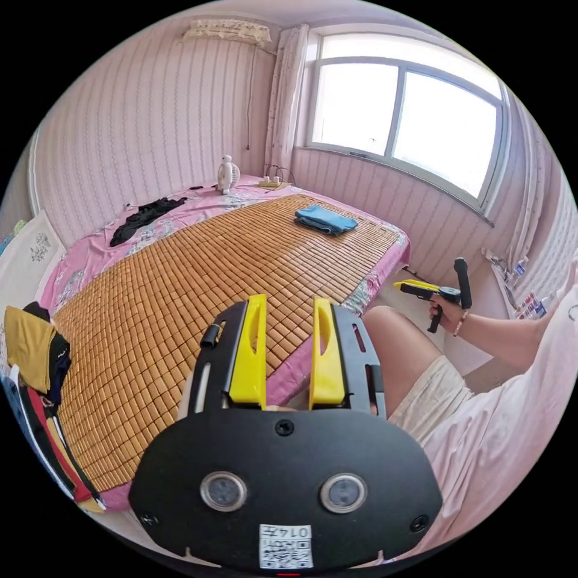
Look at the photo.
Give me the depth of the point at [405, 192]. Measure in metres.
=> 1.212 metres
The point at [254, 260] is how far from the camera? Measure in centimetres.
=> 61.7 centimetres
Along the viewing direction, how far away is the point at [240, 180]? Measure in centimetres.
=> 150.2 centimetres
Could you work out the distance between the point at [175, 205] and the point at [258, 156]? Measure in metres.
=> 1.316 metres
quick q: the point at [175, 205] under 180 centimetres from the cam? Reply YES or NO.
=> YES
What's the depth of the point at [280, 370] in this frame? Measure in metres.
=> 0.354 metres
